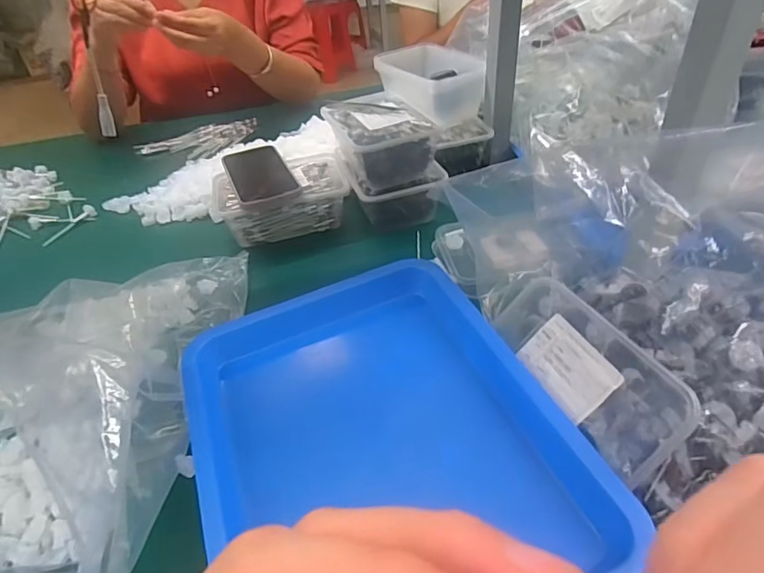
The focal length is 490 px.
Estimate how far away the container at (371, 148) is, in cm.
63.6
